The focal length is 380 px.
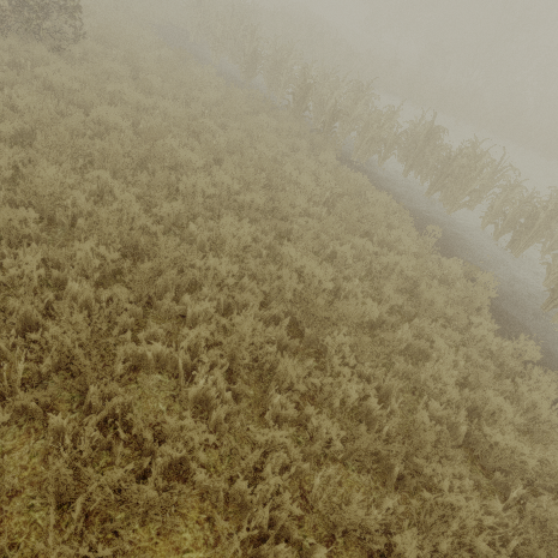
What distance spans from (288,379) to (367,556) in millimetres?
1716

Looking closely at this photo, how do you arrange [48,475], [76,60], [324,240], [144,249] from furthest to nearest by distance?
1. [76,60]
2. [324,240]
3. [144,249]
4. [48,475]

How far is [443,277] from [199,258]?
16.5 ft

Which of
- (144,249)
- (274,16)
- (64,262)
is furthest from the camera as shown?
(274,16)

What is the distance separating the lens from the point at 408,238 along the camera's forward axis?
26.0 ft

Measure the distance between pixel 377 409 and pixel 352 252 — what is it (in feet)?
10.0

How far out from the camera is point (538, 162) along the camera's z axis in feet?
72.7

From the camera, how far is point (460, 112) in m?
22.3

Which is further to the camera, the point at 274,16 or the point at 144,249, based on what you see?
the point at 274,16

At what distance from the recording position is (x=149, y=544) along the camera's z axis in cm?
325

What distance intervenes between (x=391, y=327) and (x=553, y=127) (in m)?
26.8

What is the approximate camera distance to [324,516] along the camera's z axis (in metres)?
3.64

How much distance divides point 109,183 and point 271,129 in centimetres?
567

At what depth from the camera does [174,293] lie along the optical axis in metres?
5.26

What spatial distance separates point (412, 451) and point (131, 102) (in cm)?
859

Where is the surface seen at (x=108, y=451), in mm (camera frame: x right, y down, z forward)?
(-1577, 1585, 3623)

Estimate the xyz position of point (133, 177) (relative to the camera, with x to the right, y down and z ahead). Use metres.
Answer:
(-2.75, -1.94, 7.10)

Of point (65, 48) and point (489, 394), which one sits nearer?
point (489, 394)

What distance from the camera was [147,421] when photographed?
3936mm

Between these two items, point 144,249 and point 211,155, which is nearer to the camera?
point 144,249

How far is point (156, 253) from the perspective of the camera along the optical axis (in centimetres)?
518

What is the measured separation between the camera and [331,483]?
4086 millimetres

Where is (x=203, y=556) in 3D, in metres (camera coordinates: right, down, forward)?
(-0.61, 2.21, 3.22)
